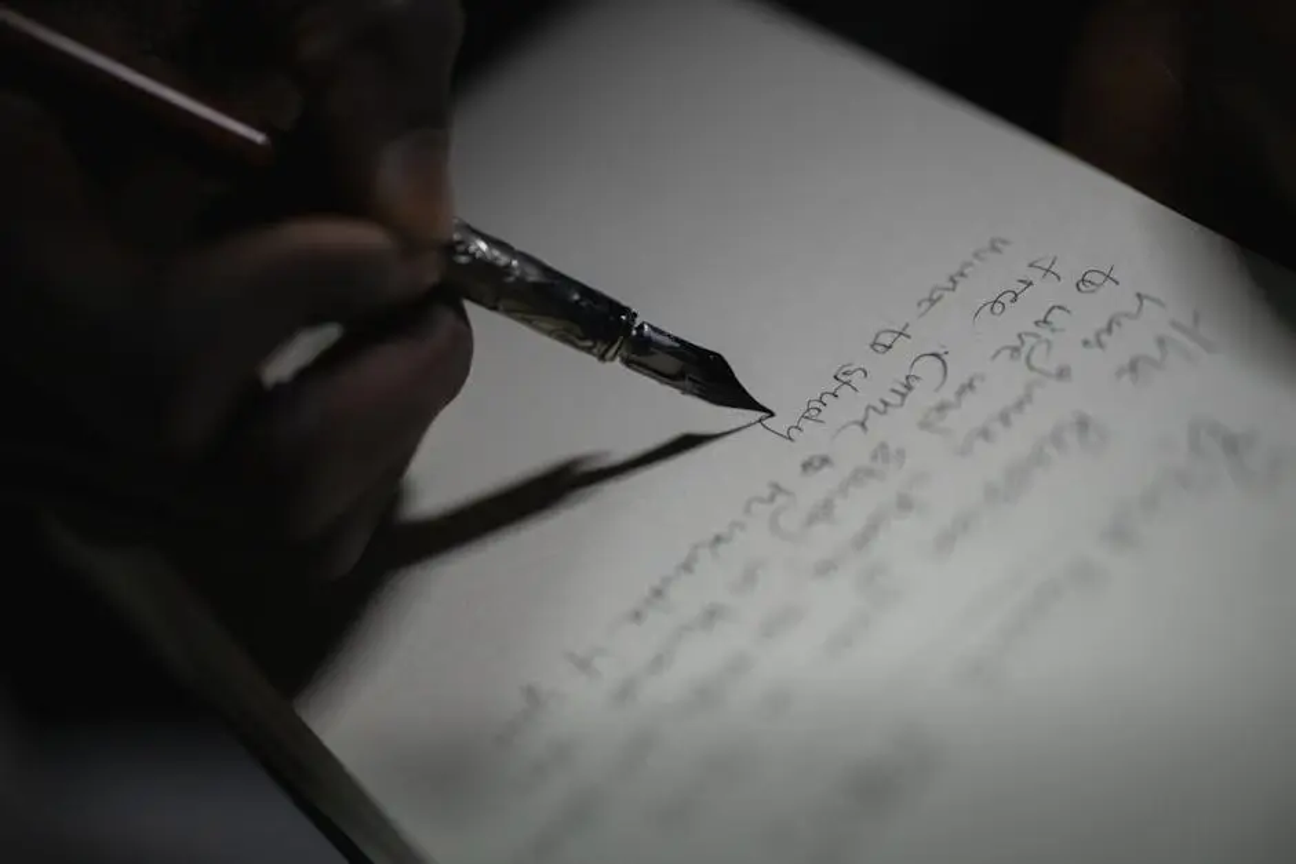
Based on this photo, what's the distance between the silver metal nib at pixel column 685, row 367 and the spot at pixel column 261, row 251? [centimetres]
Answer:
6.7 cm
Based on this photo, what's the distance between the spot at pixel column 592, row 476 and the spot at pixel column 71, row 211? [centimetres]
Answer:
8.1 cm
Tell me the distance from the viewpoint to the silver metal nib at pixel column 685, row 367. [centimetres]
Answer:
25.0 cm
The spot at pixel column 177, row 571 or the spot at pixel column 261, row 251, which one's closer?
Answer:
The spot at pixel column 261, row 251
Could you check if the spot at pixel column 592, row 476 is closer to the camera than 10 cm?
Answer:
No
